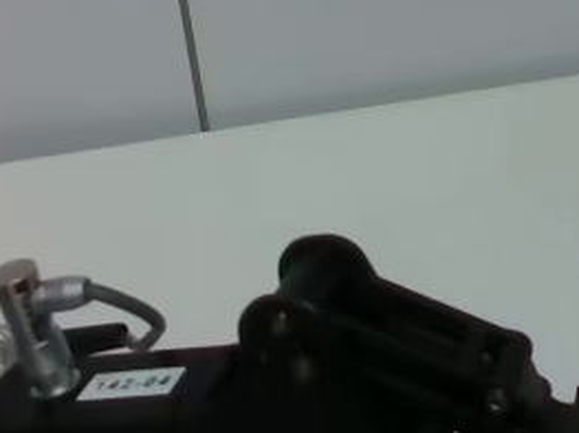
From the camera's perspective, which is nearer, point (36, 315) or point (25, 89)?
point (36, 315)

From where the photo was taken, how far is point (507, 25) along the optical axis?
70.0cm

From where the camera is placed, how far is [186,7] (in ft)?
2.221

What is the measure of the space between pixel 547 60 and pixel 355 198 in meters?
0.163

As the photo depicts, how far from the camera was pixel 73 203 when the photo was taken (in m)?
0.644

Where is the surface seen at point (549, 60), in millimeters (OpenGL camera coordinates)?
(141, 85, -714)

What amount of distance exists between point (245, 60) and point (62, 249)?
0.148m

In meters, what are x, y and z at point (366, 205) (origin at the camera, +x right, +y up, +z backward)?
(0.035, 0.005, -0.614)

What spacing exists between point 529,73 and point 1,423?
1.648 ft

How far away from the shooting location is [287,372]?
0.246 meters

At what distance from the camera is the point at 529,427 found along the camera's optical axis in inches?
9.78

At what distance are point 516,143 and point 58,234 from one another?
220 millimetres

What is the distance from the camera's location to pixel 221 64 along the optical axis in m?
0.696

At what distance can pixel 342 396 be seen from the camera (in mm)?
247

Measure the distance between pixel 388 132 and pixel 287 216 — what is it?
8.7cm

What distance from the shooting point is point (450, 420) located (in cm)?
25.1

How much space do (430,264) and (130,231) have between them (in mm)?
140

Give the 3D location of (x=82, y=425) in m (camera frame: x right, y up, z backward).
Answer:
(-0.038, -0.038, -0.258)

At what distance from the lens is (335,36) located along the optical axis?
0.694 m
